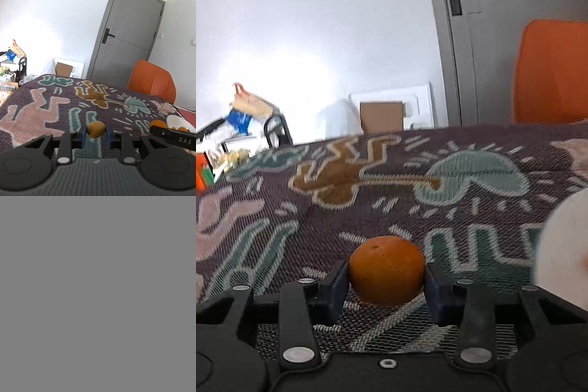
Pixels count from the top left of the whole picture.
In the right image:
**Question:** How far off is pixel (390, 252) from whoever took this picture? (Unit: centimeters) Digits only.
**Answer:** 11.8

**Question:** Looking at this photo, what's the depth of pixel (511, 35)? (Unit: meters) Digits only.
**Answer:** 1.291

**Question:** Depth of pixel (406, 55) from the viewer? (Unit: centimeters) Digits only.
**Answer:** 147.1

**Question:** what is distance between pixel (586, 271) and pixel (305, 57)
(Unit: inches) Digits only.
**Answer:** 69.1

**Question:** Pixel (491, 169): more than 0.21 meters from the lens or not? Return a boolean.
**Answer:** True

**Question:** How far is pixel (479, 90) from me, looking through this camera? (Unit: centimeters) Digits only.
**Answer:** 149.2

